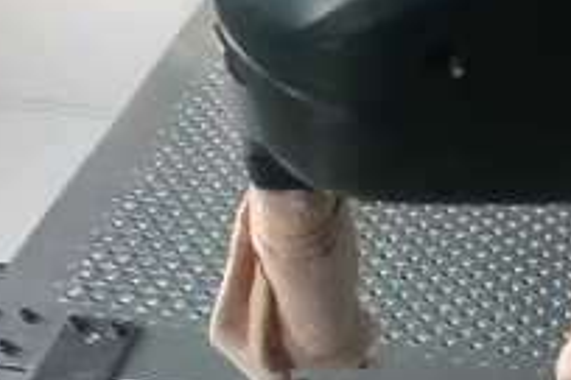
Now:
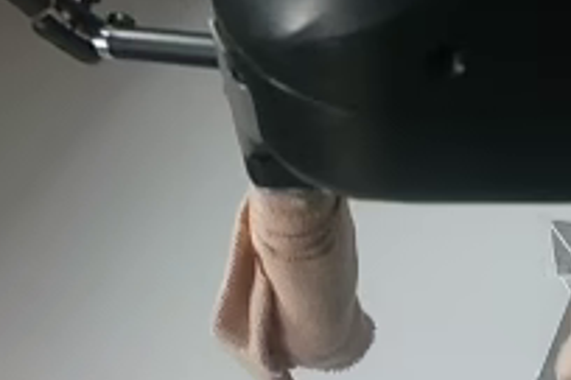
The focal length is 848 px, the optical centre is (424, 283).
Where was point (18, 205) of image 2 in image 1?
out of view
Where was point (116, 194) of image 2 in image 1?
out of view
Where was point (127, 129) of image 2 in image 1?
out of view
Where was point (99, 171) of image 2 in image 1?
out of view
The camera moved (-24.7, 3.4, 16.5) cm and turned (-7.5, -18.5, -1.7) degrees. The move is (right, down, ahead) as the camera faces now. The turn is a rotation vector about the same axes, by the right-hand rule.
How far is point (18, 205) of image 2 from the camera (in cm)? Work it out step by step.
Match in image 1: out of view, so can't triangulate
Estimated depth ≈ 174.8 cm
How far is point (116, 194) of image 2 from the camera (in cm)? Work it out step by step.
Match in image 1: out of view, so can't triangulate
Estimated depth ≈ 169.0 cm
